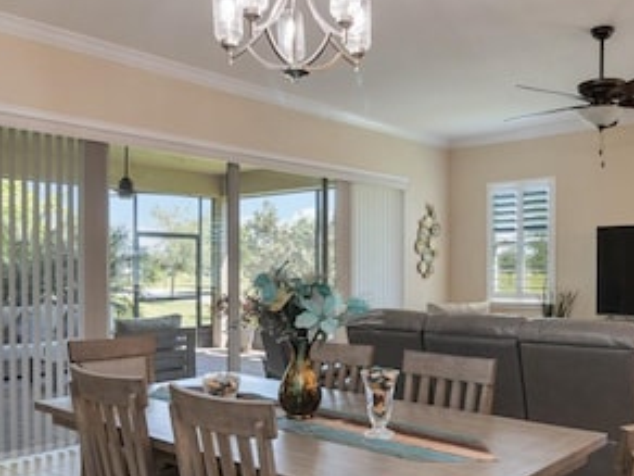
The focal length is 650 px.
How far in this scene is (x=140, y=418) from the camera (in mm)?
2098

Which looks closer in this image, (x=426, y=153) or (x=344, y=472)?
(x=344, y=472)

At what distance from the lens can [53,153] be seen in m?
4.72

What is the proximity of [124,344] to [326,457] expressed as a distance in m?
1.71

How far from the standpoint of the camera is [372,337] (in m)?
3.83

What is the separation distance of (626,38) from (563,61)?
586mm

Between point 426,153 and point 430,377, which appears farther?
point 426,153

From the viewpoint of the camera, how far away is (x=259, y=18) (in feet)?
8.49

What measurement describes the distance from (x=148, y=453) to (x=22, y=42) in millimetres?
3417

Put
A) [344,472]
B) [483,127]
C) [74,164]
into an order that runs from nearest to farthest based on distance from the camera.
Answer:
[344,472] → [74,164] → [483,127]

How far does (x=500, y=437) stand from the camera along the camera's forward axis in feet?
6.83

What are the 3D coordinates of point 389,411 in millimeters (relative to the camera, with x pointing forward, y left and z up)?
(2256, -266, -623)

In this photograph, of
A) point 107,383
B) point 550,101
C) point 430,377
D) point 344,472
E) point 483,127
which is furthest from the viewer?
point 483,127

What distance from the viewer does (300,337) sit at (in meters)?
2.43

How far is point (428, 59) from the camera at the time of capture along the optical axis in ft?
16.5

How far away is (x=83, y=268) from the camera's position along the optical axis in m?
4.85

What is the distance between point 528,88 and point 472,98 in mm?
763

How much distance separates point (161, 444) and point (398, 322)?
5.94ft

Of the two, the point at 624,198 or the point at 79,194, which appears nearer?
the point at 79,194

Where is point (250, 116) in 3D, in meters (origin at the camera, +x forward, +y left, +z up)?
(5.89, 0.55, 1.05)

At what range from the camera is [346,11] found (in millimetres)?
2492

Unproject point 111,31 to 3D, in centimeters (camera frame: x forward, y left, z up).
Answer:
(468, 135, 137)

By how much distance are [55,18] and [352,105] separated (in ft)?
9.26
